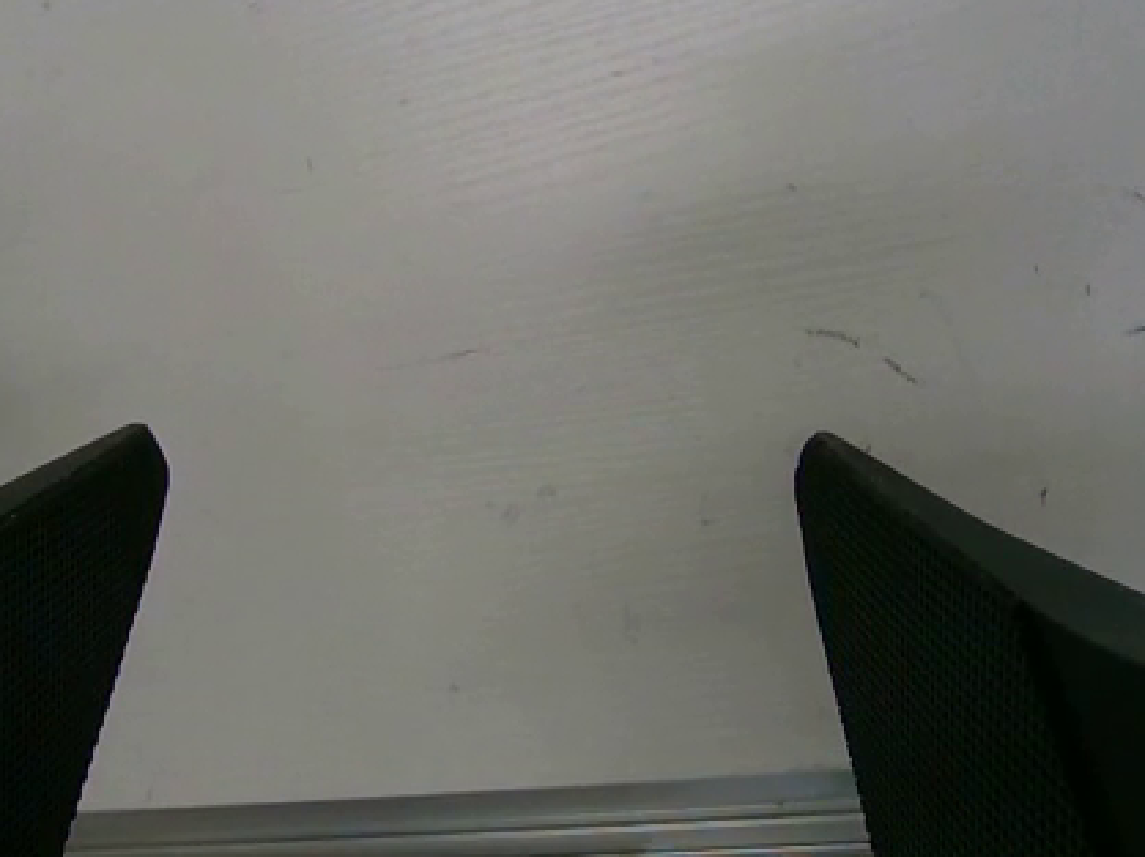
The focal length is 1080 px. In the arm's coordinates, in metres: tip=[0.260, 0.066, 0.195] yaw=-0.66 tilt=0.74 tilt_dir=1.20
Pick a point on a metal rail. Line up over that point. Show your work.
Metal rail: pixel (467, 833)
Where the gripper would land: (649, 282)
Offset right in the picture ≈ -0.059 m
Offset up in the picture ≈ -0.199 m
Picture right, in the arm's axes = (cos(yaw), sin(yaw)) = (cos(-0.66), sin(-0.66)) = (0.790, -0.613)
Picture up, in the arm's axes = (-sin(yaw), cos(yaw)) = (0.613, 0.790)
Move = offset right × picture right + offset up × picture up = -0.059 × (0.790, -0.613) + (-0.199) × (0.613, 0.790) = (-0.169, -0.121) m
Target = tip + move = (0.260, 0.066) + (-0.169, -0.121) = (0.091, -0.055) m
Distance to move = √((-0.169)² + (-0.121)²) = 0.208 m
Lined up before the move (within 0.02 m)? 0.208 ≥ 0.02, so no
